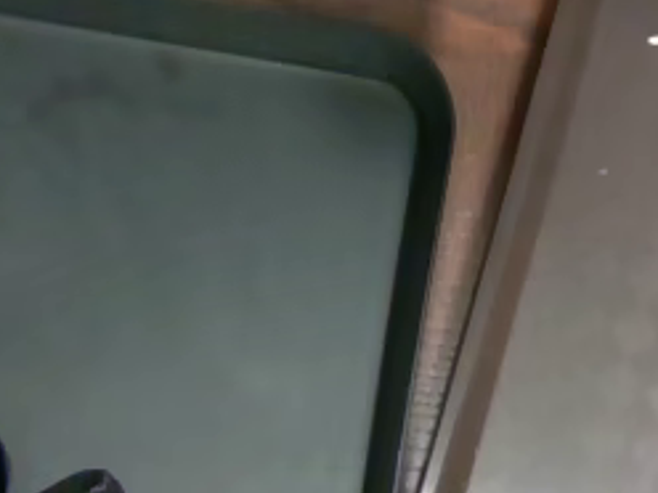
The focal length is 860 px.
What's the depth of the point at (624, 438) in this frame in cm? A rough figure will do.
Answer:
around 26 centimetres
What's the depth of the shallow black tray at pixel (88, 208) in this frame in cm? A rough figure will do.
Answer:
around 28 centimetres
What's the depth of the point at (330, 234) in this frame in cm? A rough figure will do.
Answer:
around 27 centimetres
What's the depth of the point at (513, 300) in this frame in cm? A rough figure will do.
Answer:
around 26 centimetres
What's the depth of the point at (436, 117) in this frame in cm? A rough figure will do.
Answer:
around 26 centimetres
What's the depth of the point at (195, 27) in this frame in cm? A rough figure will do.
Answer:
around 27 centimetres
